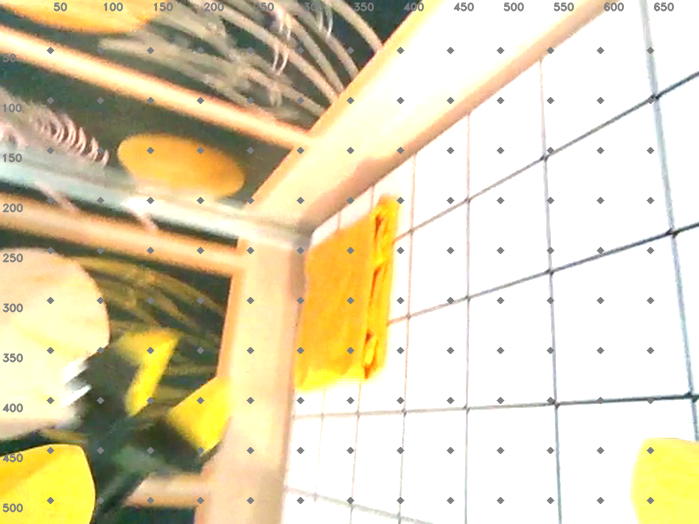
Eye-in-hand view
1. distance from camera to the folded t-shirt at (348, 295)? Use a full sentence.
The photo places the folded t-shirt at (348, 295) at a depth of 67.1 cm.
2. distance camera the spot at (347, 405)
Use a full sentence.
The camera depth at the spot at (347, 405) is 67.7 cm.
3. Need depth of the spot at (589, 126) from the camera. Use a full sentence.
Along the camera's viewing axis, the spot at (589, 126) is 42.2 cm out.
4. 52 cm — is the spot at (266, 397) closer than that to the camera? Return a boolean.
false
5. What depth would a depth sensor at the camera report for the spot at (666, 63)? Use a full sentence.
The spot at (666, 63) sits 37.2 cm from the camera.
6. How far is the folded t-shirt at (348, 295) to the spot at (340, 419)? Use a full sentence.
Measured in 3D, the distance from the folded t-shirt at (348, 295) to the spot at (340, 419) is 15.6 cm.
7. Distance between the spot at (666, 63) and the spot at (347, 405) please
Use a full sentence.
distance from the spot at (666, 63) to the spot at (347, 405) is roughly 48.7 cm
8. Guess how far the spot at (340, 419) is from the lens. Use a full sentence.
Seen from the camera, the spot at (340, 419) lies at a depth of 68.4 cm.
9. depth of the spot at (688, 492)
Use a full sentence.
Measured from the camera, the spot at (688, 492) is 7.8 cm away.
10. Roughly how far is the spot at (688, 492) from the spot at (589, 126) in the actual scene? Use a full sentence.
Measured point to point, the spot at (688, 492) and the spot at (589, 126) are 39.4 cm apart.
